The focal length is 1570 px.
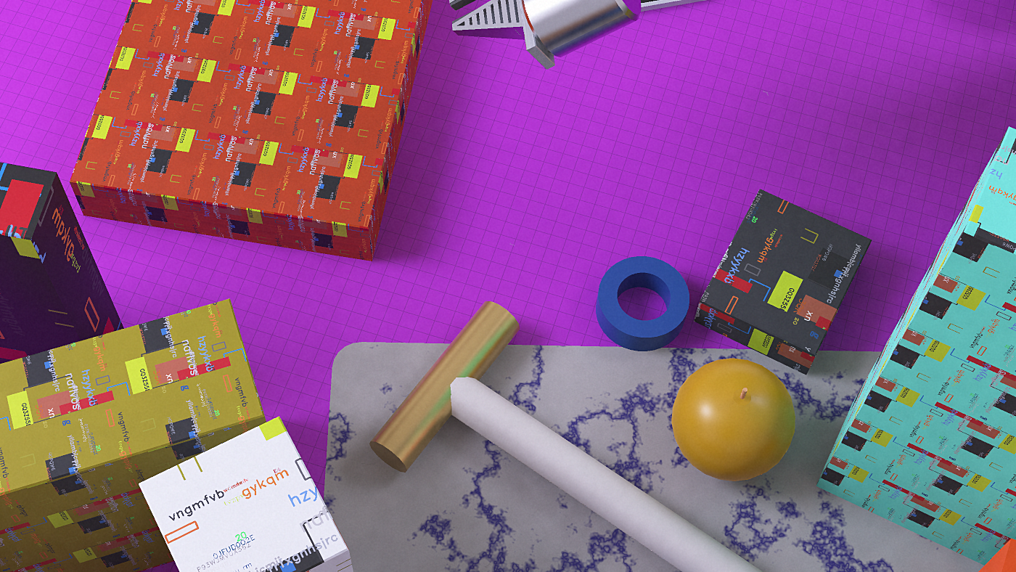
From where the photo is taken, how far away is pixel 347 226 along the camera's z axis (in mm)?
927

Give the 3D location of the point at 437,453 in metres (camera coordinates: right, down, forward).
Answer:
(-0.041, 0.096, 0.905)

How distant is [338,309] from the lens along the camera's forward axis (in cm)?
94.6

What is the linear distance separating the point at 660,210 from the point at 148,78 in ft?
1.074

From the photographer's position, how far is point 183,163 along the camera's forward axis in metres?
0.942

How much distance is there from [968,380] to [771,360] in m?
0.216

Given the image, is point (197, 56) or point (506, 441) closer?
point (506, 441)

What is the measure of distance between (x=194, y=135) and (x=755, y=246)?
34.5cm

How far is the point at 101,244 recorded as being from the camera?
962 mm

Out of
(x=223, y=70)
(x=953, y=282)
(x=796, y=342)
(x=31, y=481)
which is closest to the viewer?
(x=953, y=282)

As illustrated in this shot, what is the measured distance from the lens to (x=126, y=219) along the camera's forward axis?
96.6 centimetres

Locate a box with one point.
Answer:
[781, 281]

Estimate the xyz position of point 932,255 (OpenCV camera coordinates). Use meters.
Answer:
(0.264, -0.019, 0.975)

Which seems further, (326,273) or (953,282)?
(326,273)

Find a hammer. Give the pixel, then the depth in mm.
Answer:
(537, 446), 882 mm

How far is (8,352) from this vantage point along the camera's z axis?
2.897ft

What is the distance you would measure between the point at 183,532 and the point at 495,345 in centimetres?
27.8

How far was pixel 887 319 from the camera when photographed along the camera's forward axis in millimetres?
954

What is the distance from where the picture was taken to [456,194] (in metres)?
0.986
